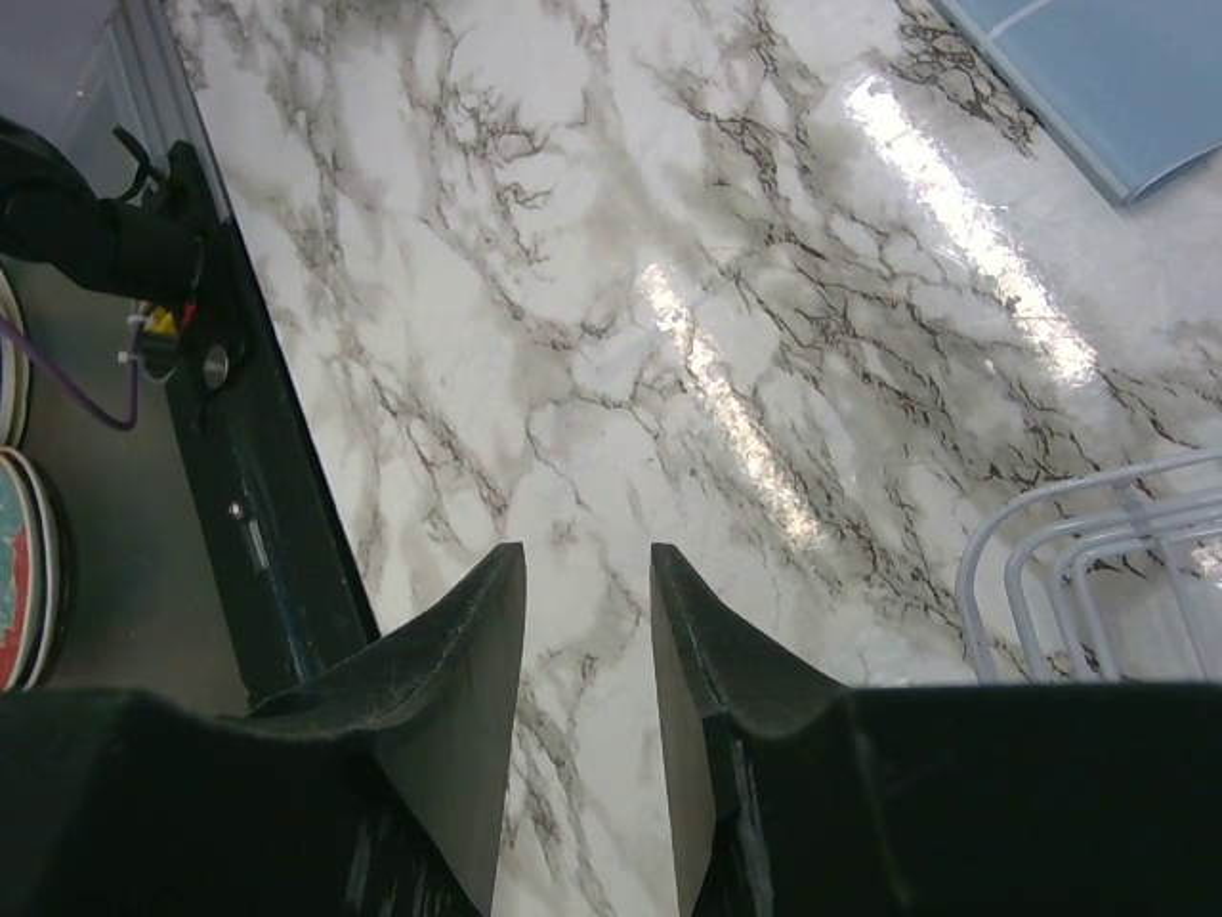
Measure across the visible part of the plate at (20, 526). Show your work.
Real span ≈ 15.6 cm
Opposite edges: (20, 476), (20, 673)
Span in pixels = 673 - 476 = 197 px
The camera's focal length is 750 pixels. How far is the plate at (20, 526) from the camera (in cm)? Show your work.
Depth = focal length * real span / span in pixels = 750 * 15.6 / 197 = 59.4 cm
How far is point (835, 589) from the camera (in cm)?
27.8
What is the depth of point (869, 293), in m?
0.28
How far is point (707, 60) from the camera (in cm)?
31.6
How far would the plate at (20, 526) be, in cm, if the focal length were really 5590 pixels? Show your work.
Depth = focal length * real span / span in pixels = 5590 * 15.6 / 197 = 442.7 cm
